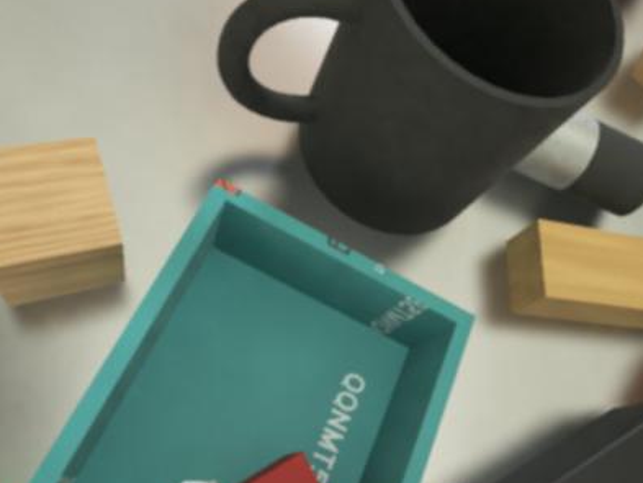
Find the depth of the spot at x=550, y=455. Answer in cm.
about 20.8 centimeters
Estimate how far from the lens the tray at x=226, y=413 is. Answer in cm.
about 19.2 centimeters
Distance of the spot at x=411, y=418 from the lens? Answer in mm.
about 179 millimeters
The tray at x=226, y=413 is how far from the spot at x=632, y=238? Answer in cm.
about 17.3 centimeters
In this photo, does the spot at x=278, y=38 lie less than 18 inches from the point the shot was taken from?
yes
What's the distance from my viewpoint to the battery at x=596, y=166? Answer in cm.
about 24.1 centimeters
